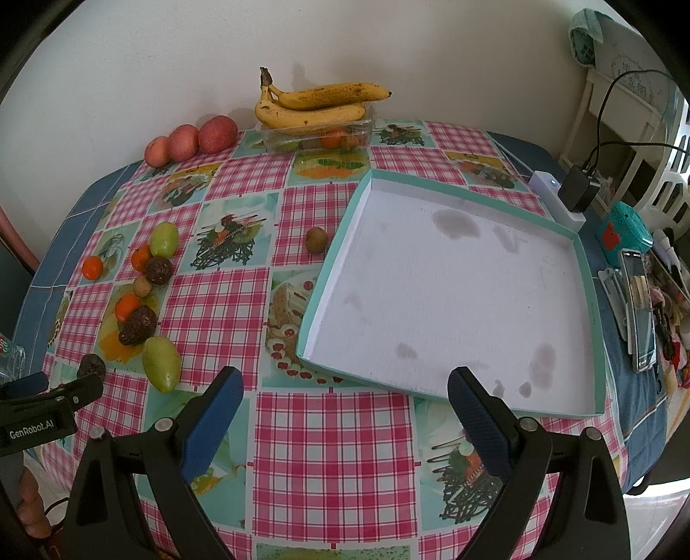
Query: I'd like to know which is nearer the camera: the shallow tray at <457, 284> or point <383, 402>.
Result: Point <383, 402>.
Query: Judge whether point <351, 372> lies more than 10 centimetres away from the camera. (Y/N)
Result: Y.
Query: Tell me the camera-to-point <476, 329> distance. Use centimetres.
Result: 21.5 centimetres.
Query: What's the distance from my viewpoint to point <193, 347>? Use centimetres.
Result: 21.8 centimetres.
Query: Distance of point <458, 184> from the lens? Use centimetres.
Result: 31.1 centimetres.
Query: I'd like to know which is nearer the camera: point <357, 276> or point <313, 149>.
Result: Point <357, 276>.
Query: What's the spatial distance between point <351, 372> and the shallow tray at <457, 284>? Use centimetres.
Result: 13.1 centimetres.
